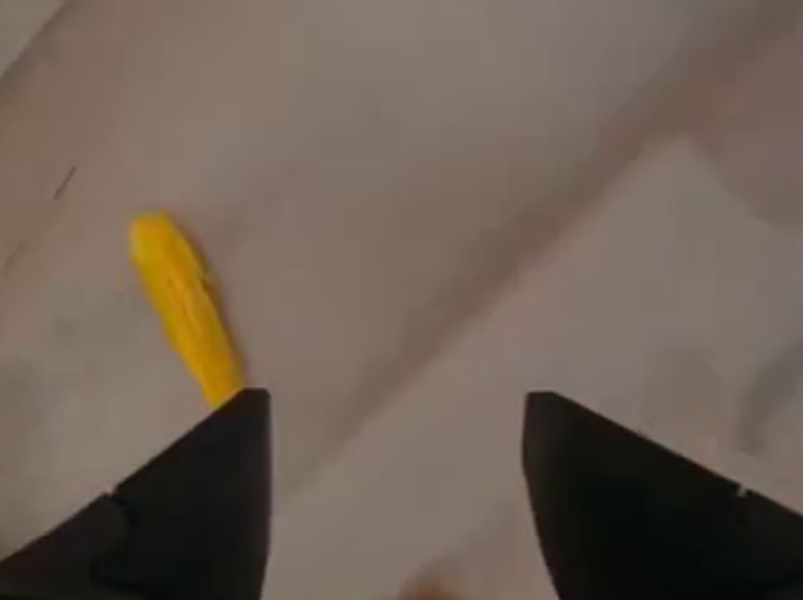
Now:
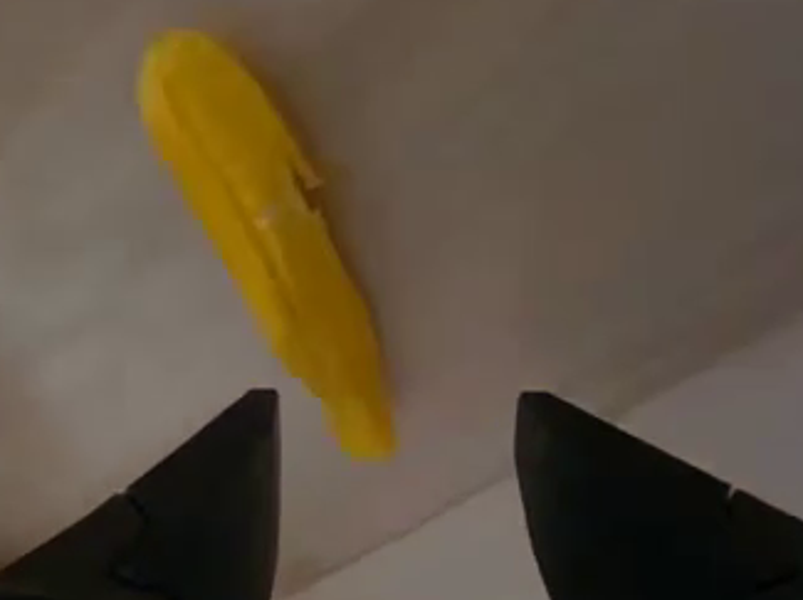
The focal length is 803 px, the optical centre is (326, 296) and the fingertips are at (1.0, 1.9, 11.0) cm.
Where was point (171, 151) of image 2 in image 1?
[144, 270]
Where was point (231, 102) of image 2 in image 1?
[174, 246]
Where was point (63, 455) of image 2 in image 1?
[55, 472]
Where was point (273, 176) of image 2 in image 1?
[190, 278]
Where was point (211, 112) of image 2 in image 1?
[165, 250]
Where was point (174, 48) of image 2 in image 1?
[147, 221]
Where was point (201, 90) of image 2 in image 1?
[160, 240]
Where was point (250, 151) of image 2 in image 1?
[180, 267]
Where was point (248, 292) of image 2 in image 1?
[180, 345]
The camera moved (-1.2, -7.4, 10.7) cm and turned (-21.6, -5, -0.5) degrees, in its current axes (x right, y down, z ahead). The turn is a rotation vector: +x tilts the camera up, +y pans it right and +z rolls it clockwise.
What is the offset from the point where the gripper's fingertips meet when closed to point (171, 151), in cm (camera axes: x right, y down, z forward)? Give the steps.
Match in image 1: (144, 270)
Lens distortion: small
With the camera's turn undone = (144, 270) rotated by (21.6, 5, 0.5) degrees = (206, -51)
Disparity in y = -51 - 151 = -202 px
Pixels from centre = -51 - 296 = -347 px
Depth = (focal length * move down - pixels from centre * move ahead) / disparity = (803 * (-7.4) - (-347) * 10.7) / (-202) = (-5942.2 - (-3712.9)) / (-202) = -2229.3 / (-202) = 11.0 cm
Right of the camera = (x - centre x) * depth / focal length = (171 - 326) * 11.0 / 803 = -2.1 cm
Down from the camera = (y - centre y) * depth / focal length = (151 - 296) * 11.0 / 803 = -2.0 cm
Offset = (right, down, depth) - fingertips = (-2.1, -2.0, 11.0) - (1.0, 1.9, 11.0) = (-3.1, -3.9, 0.0) cm
Between the fingers? no
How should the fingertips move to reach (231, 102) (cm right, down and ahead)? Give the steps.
Match in image 1: (174, 246)
Lens distortion: small
With the camera's turn undone = (174, 246) rotated by (21.6, 5, 0.5) degrees = (237, -80)
Disparity in y = -80 - 102 = -182 px
Pixels from centre = -80 - 296 = -376 px
Depth = (focal length * move down - pixels from centre * move ahead) / disparity = (803 * (-7.4) - (-376) * 10.7) / (-182) = (-5942.2 - (-4023.2)) / (-182) = -1919 / (-182) = 10.5 cm
Right of the camera = (x - centre x) * depth / focal length = (231 - 326) * 10.5 / 803 = -1.2 cm
Down from the camera = (y - centre y) * depth / focal length = (102 - 296) * 10.5 / 803 = -2.5 cm
Offset = (right, down, depth) - fingertips = (-1.2, -2.5, 10.5) - (1.0, 1.9, 11.0) = (-2.2, -4.4, -0.5) cm
Between the fingers? no
